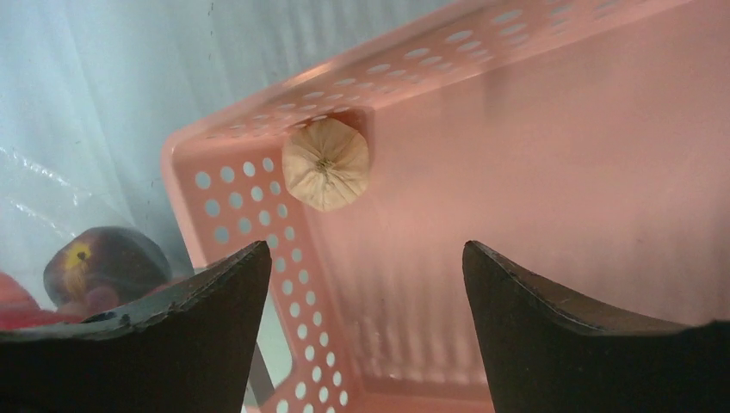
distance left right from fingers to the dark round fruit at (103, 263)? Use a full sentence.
Measured left/right from the fingertips, the dark round fruit at (103, 263) sits 18.8 centimetres left.

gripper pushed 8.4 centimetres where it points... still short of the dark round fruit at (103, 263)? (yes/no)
No

